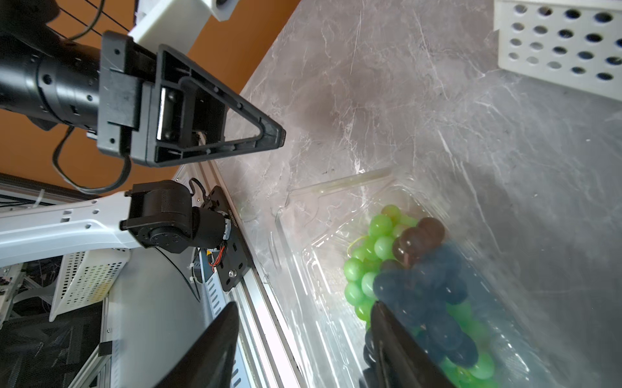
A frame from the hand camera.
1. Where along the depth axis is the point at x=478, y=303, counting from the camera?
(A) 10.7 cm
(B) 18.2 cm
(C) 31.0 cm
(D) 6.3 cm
B
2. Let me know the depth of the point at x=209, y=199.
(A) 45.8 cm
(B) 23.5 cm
A
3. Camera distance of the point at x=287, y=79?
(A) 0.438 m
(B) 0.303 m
A
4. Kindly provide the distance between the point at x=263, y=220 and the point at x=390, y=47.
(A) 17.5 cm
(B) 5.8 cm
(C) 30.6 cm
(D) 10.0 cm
C
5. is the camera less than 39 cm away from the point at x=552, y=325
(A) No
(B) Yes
B
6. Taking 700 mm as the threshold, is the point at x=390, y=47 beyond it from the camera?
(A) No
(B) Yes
A
